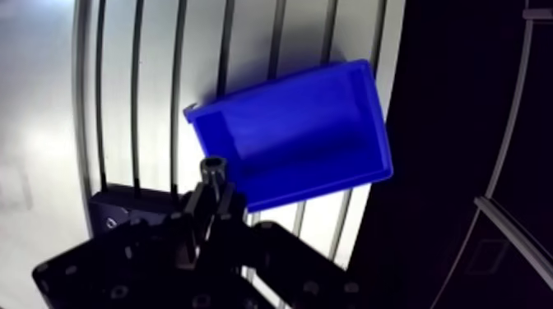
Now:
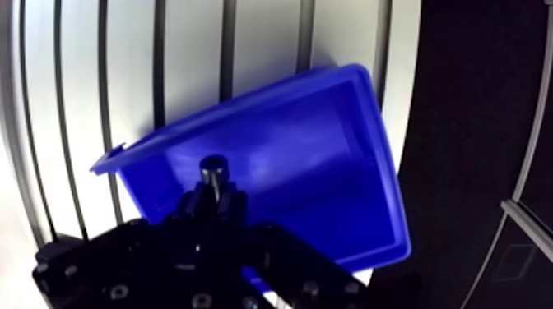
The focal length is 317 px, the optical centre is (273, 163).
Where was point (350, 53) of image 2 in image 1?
[355, 53]
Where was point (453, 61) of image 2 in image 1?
[433, 66]
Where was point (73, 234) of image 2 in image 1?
[124, 183]
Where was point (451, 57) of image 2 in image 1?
[431, 62]
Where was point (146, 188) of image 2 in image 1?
[210, 136]
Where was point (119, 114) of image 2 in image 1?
[188, 83]
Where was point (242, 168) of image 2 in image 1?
[278, 126]
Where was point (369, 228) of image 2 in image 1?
[367, 163]
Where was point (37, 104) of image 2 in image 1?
[110, 72]
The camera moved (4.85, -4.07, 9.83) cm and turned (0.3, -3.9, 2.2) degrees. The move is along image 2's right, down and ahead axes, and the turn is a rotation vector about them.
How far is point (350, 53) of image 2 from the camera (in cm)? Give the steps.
Match in image 1: (355, 53)
Lens distortion: too large to triangulate
Estimated depth ~ 19.1 cm
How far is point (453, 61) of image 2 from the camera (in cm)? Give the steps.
Match in image 1: (433, 66)
Lens distortion: too large to triangulate
Estimated depth ~ 101.5 cm
